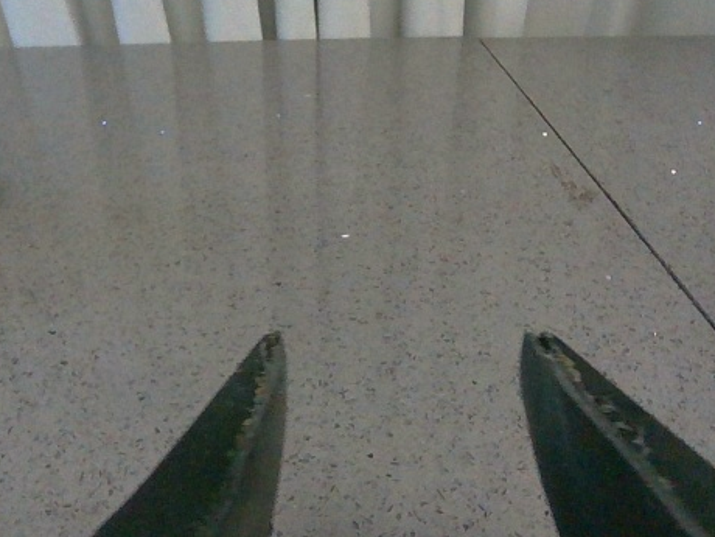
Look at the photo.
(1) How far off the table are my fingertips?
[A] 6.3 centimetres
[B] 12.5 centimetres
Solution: B
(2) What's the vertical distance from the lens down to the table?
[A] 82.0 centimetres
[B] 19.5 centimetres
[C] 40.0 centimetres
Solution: B
